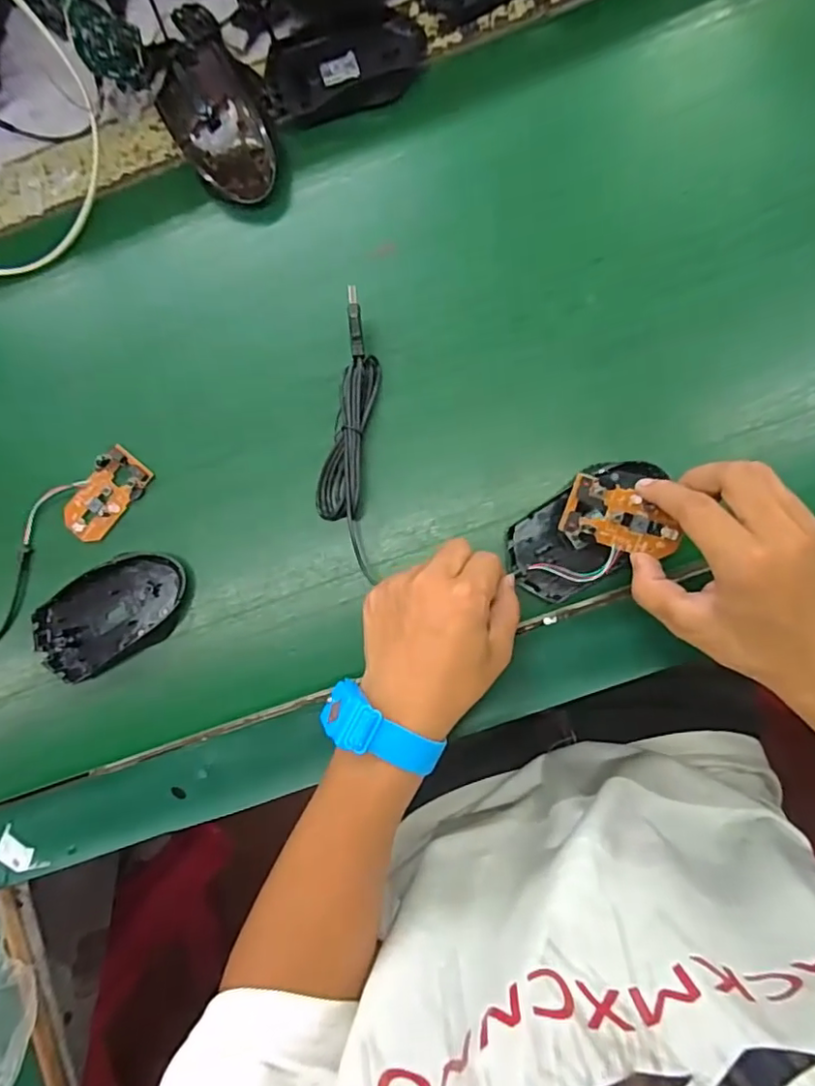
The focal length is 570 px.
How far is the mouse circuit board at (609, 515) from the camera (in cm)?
34.1
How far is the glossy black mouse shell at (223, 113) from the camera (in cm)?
40.3
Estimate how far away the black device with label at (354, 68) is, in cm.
42.1
